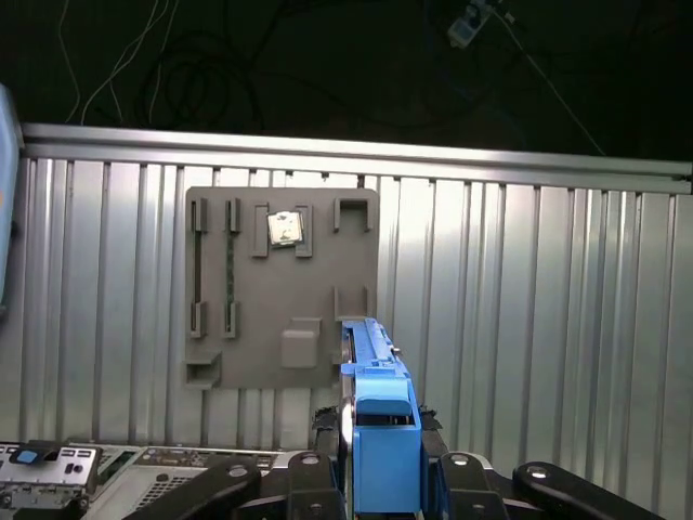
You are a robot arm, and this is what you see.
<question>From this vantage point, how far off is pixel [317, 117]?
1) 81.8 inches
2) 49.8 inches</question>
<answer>2)</answer>
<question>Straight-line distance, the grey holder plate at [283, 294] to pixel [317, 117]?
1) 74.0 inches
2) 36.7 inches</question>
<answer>2)</answer>
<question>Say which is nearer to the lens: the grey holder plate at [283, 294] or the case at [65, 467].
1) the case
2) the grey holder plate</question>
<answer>1)</answer>
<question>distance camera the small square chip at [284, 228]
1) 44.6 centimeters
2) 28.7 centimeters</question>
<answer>1)</answer>
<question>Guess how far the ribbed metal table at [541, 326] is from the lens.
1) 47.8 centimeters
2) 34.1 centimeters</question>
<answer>1)</answer>
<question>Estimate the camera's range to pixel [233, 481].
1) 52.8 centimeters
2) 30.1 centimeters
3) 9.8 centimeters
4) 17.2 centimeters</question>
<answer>3)</answer>
